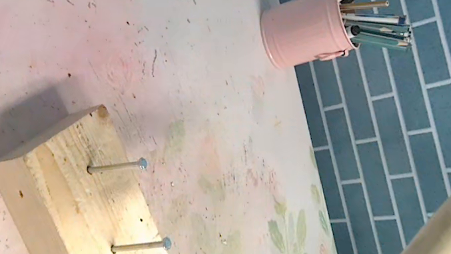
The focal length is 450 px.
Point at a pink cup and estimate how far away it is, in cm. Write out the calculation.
Position in the image: (303, 28)
Endpoints: (264, 42), (341, 19)
Apparent span = √((341 - 264)² + (42 - 19)²) = 80 px
Real span ≈ 11.1 cm
Distance = focal length × real span / apparent span = 450 × 11.1 / 80 = 62.4 cm
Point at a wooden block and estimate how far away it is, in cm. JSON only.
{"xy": [76, 211], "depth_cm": 28.2}
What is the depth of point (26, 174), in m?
0.264
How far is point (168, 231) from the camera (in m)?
0.410
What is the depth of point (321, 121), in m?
0.801
